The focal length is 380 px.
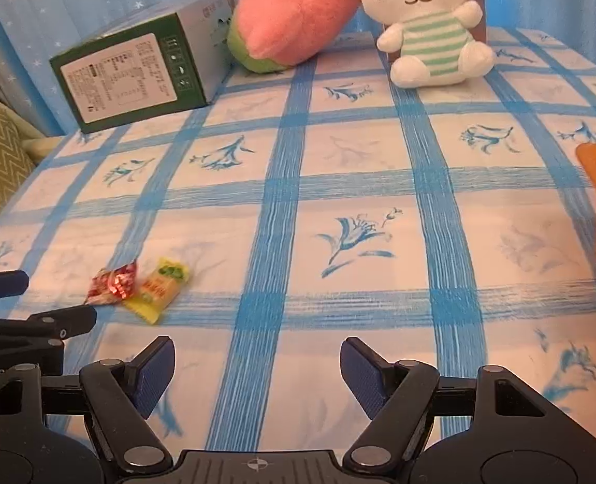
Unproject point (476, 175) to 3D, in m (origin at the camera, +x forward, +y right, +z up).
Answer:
(0.280, 0.141, 0.052)

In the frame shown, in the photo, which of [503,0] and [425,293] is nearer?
[425,293]

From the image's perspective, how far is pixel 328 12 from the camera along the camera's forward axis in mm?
434

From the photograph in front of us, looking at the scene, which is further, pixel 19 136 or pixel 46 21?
pixel 19 136

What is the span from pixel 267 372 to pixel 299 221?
0.379 feet

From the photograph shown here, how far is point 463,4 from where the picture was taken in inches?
12.89

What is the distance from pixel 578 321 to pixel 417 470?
0.197 metres

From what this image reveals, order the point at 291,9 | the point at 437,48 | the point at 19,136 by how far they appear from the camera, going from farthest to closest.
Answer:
1. the point at 19,136
2. the point at 291,9
3. the point at 437,48

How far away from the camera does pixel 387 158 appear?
312 millimetres

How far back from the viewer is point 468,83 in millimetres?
388

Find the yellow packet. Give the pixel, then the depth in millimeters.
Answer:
(158, 288), 241 millimeters

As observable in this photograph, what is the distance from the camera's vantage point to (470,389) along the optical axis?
8.2cm

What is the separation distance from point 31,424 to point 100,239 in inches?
11.24

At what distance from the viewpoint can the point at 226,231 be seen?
0.941 feet

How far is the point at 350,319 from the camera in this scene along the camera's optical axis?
0.217 metres

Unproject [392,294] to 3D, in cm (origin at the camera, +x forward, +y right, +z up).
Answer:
(22.3, 5.6, -3.1)

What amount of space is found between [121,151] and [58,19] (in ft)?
2.693

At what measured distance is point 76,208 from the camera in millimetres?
350

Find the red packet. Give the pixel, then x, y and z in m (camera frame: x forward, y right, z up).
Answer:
(113, 282), at (0.249, -0.128, -0.028)
